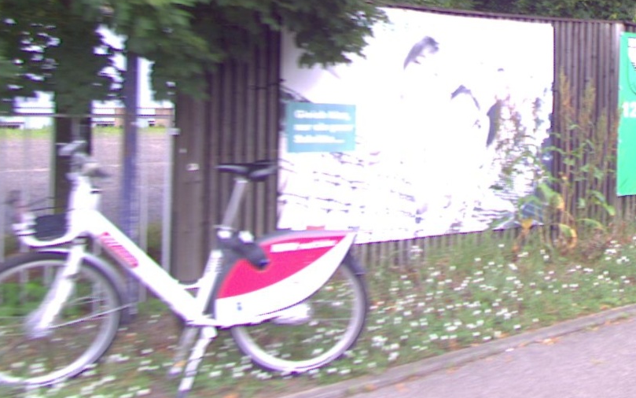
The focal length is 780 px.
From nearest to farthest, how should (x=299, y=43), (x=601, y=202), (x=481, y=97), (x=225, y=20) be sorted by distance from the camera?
(x=225, y=20) < (x=299, y=43) < (x=601, y=202) < (x=481, y=97)

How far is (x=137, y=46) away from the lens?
12.6 ft

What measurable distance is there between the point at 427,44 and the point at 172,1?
258cm

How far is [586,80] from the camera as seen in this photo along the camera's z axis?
6.66 m

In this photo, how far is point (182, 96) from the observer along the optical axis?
5062 millimetres

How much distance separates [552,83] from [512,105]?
2.11 feet

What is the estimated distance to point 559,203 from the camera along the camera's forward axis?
19.9ft

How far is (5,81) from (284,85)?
1.72 m

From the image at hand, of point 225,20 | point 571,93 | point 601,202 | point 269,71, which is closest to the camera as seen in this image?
point 225,20

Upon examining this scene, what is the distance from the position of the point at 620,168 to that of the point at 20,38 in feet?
15.9

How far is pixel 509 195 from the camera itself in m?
6.29

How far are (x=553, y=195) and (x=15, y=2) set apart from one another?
4019mm

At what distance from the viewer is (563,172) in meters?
6.58

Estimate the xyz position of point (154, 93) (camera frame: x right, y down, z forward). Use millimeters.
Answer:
(-870, -564, 4499)

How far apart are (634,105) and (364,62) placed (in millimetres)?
2952

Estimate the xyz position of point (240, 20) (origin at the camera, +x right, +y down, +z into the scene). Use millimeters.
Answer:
(-421, -964, 4465)

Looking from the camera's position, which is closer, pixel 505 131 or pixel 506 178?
pixel 506 178

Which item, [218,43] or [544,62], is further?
[544,62]

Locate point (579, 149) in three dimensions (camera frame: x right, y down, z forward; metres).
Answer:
(2.20, -0.38, 6.32)

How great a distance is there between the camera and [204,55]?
181 inches

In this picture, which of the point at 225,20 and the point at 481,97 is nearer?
the point at 225,20

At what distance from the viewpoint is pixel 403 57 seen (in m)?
5.82

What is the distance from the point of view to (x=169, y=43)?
381 cm
